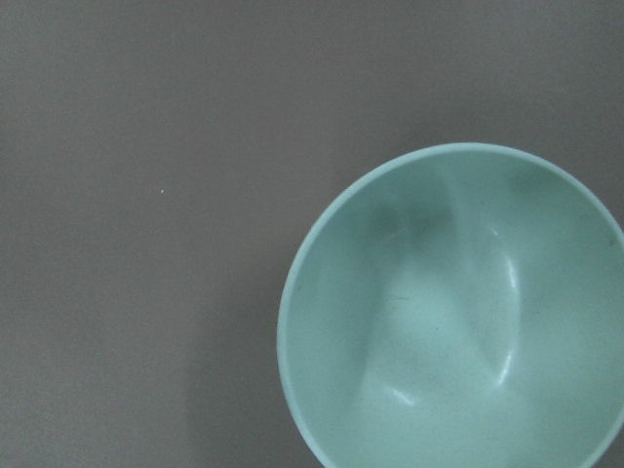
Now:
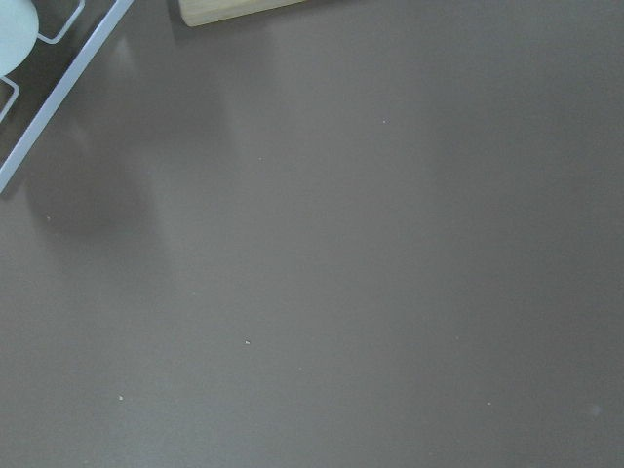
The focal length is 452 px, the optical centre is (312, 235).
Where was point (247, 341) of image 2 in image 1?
out of view
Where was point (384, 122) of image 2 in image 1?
[160, 193]
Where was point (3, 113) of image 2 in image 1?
out of view
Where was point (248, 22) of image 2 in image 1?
out of view
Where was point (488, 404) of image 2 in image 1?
out of view
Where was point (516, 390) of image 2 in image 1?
out of view
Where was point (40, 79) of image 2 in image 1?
out of view
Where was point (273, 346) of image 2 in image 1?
out of view
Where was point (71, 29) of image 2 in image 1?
out of view
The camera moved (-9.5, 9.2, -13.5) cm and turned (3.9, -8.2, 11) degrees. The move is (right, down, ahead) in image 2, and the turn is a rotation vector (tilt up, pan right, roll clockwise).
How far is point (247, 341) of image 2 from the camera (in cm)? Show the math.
Match in image 1: out of view, so can't triangulate
Depth by eye ≈ 34.7 cm
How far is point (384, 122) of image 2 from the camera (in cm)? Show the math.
Match in image 1: (160, 193)
Lens distortion: small
With the camera's turn undone = (160, 193) rotated by (-3.9, 8.2, -11) degrees = (227, 247)
Parallax in x = 227 − 384 = -157 px
Pixels from centre = 227 − 312 = -85 px
Depth = (focal length × move right − pixels from centre × move ahead) / parallax = (452 × (-9.5) − (-85) × (-13.5)) / (-157) = (-4294 − 1147.5) / (-157) = -5441.5 / (-157) = 34.7 cm
